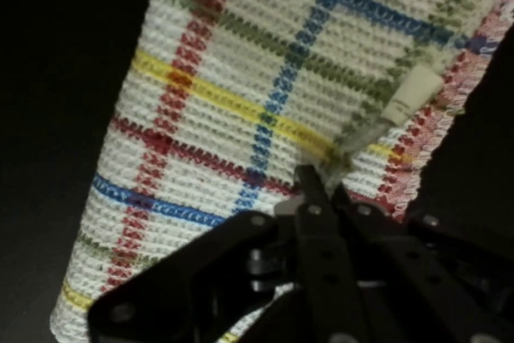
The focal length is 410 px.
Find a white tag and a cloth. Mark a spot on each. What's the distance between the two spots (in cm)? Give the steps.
White tag: at (422, 84), depth: about 17.8 cm
Cloth: at (285, 39), depth: about 17.0 cm
Gap in the image plane: about 6.3 cm
Depth gap = 17.8 - 17.0 = 0.8 cm
Straight-line distance = sqrt(gap in the image plane^2 + depth gap^2) = sqrt(6.3^2 + 0.8^2) = 6.4 cm
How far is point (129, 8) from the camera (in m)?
0.18
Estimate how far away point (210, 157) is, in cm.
18.1
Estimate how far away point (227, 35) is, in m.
0.17
